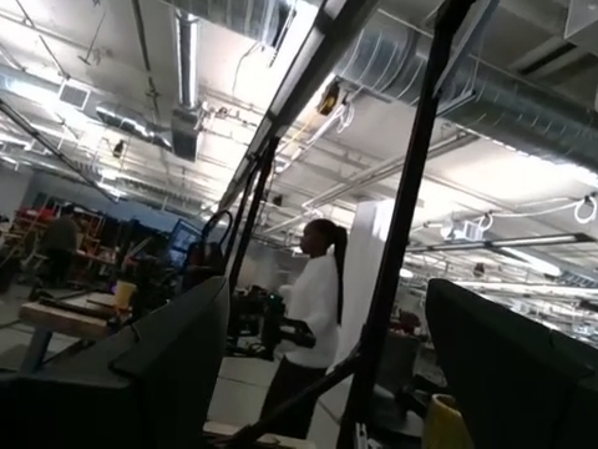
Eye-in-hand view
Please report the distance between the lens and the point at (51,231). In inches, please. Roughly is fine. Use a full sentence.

Relative to the camera, the point at (51,231) sits at a depth of 206 inches.

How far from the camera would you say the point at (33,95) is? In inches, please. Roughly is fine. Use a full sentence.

The point at (33,95) sits 195 inches from the camera.

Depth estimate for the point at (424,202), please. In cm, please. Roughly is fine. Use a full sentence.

From the viewpoint of this photo, the point at (424,202) is 554 centimeters away.

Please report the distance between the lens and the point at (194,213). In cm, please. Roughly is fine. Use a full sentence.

The depth of the point at (194,213) is 600 centimeters.

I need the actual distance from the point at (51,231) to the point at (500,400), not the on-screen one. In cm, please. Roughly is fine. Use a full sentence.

The distance separating the point at (51,231) and the point at (500,400) is roughly 609 centimeters.

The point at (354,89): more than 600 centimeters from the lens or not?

no

